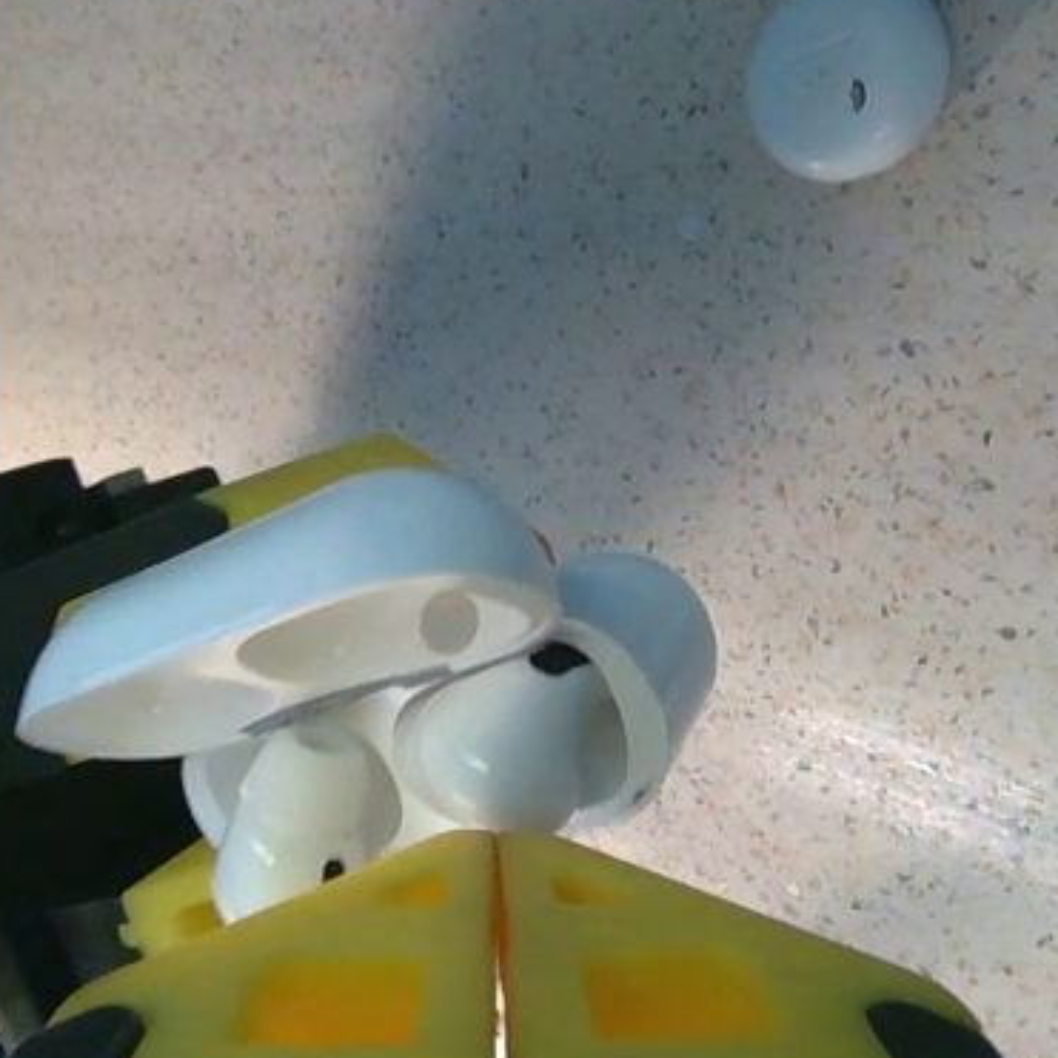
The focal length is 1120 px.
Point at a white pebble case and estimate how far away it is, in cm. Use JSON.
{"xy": [848, 72], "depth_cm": 26.4}
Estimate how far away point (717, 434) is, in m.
0.321
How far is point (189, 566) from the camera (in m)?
0.114
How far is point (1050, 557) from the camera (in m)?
0.264
